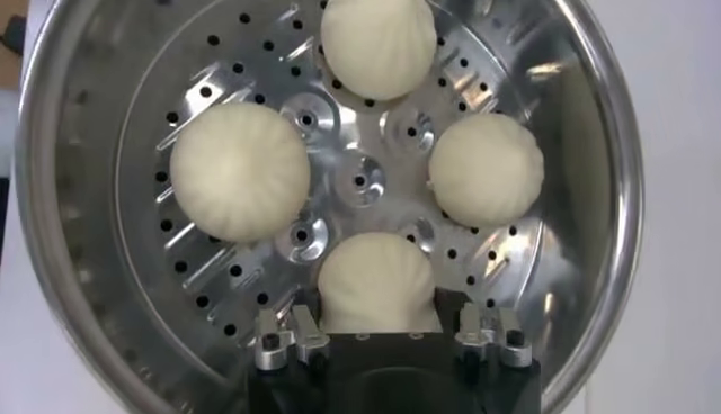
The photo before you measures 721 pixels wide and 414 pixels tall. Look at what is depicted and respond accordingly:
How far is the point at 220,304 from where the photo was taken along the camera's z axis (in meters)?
0.215

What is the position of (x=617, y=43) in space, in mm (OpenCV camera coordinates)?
(300, -201, 433)

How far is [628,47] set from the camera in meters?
0.421

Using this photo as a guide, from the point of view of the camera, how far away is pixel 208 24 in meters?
0.222

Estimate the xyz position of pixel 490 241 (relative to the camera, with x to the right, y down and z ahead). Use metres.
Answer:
(0.091, 0.020, 0.264)

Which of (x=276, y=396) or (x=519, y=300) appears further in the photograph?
(x=519, y=300)

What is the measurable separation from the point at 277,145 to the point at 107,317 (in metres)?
0.107

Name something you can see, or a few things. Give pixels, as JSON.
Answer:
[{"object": "held baozi", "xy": [379, 281]}]

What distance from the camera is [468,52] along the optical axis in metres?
0.262

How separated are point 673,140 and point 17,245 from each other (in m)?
0.613

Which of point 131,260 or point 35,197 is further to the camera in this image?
point 131,260

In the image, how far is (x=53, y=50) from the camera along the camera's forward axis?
0.144 metres

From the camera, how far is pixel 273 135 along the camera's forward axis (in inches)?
7.54

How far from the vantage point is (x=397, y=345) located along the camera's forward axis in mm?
154

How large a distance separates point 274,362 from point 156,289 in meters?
0.100

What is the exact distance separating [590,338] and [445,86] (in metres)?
0.181

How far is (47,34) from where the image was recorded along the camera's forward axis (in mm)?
141

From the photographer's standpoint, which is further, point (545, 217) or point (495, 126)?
point (545, 217)
